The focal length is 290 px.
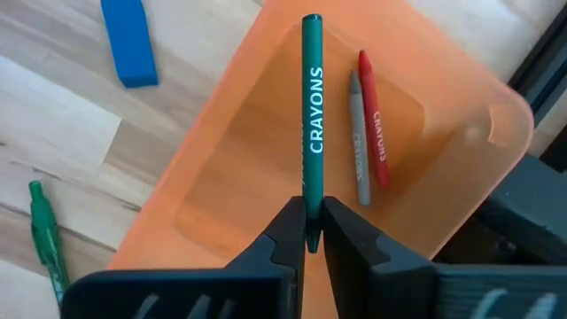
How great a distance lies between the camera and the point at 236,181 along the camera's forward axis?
0.191 m

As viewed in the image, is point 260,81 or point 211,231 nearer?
point 260,81

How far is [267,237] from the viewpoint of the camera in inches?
2.81

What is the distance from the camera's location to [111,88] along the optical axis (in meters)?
0.173

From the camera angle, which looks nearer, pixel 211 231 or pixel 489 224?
pixel 489 224

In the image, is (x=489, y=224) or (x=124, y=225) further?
(x=124, y=225)

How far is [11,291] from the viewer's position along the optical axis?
20.5 cm

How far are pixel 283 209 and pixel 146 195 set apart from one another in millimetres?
136

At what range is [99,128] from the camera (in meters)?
0.179

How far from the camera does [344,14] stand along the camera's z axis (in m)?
0.168

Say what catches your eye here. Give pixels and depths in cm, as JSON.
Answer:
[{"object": "grey crayon", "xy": [358, 138], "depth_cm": 18.3}, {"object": "red crayon", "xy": [374, 117], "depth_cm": 17.8}, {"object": "green crayon", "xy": [312, 115], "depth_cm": 9.5}]

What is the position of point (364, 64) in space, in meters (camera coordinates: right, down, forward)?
(0.045, -0.058, 0.171)

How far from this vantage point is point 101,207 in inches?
7.55

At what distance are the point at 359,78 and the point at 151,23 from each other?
0.127 m

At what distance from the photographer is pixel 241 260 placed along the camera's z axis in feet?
0.201

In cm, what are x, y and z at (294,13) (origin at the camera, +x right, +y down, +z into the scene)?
(0.3, -8.5, 16.7)

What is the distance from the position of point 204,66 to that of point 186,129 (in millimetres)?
41

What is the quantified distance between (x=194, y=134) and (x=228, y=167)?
0.030 metres
